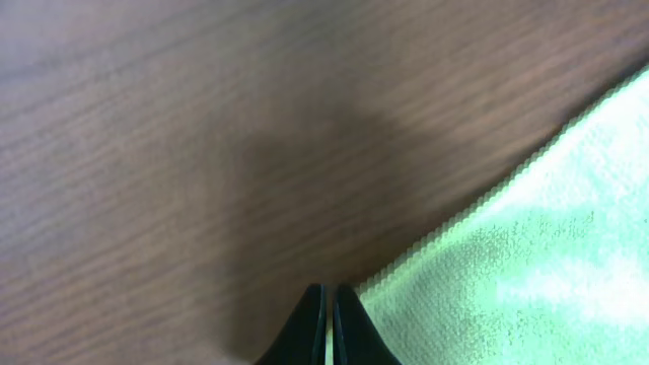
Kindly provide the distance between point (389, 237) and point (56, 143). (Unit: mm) 147 mm
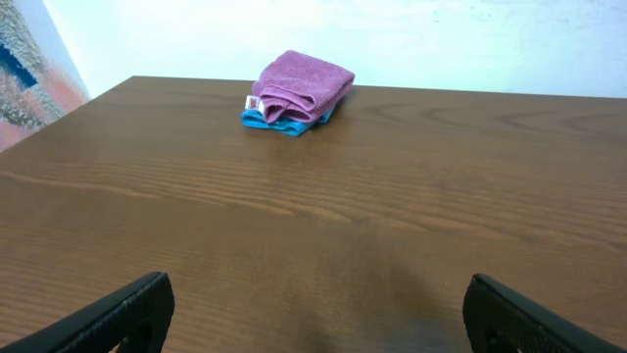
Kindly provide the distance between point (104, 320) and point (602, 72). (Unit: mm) 734 mm
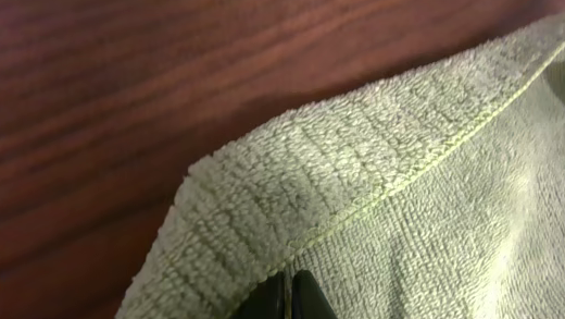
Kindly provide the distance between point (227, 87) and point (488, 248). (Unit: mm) 102 mm
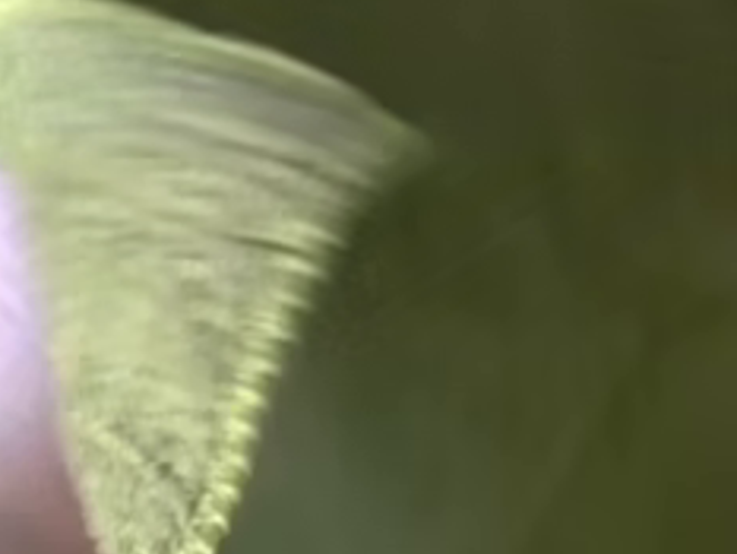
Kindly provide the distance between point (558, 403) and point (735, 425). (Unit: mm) 39 mm
